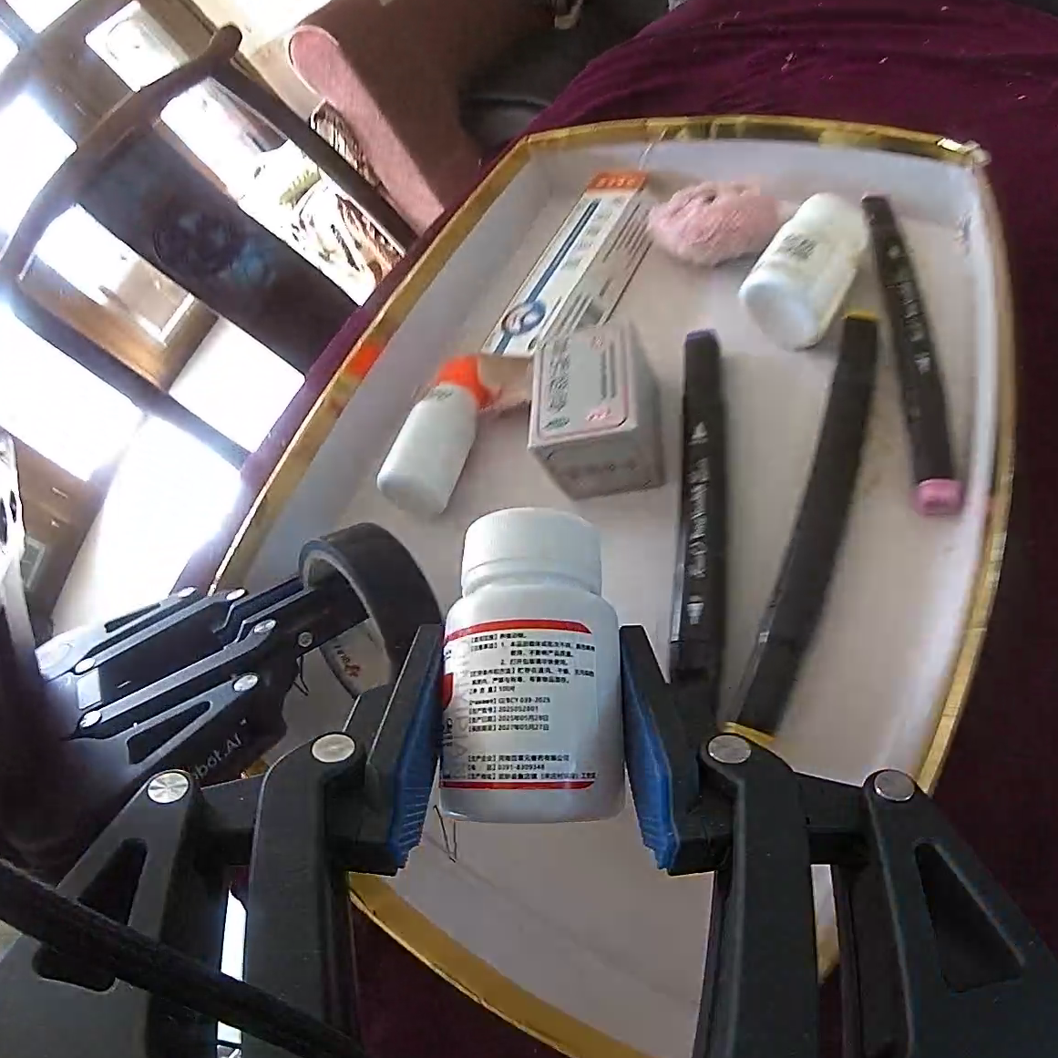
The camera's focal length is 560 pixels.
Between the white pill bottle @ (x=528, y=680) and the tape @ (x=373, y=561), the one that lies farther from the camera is the tape.
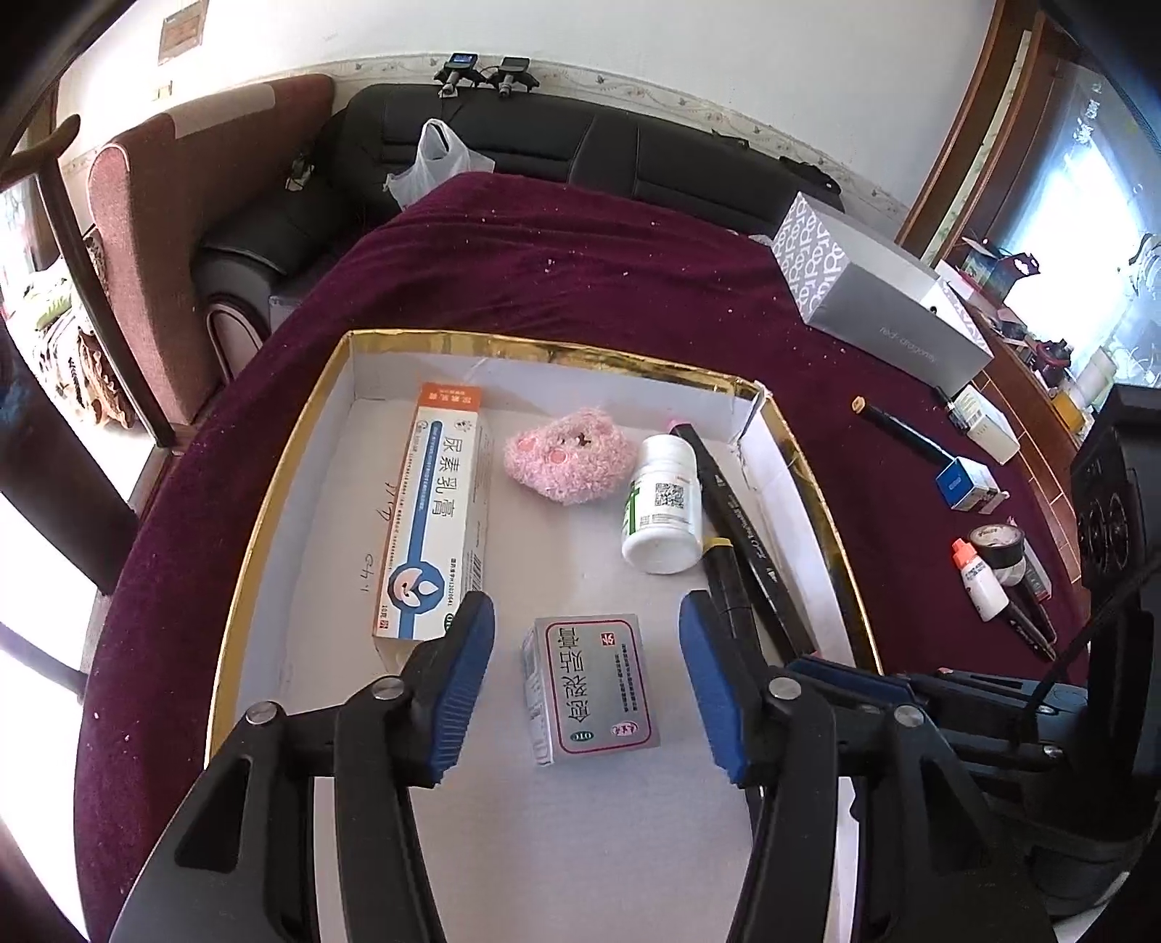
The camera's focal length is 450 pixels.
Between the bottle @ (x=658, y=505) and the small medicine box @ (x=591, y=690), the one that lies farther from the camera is the bottle.
